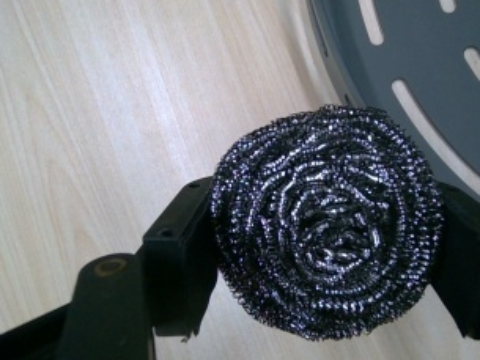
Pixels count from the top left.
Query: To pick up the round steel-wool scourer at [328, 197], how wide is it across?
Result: I'd put it at 4.5 cm.
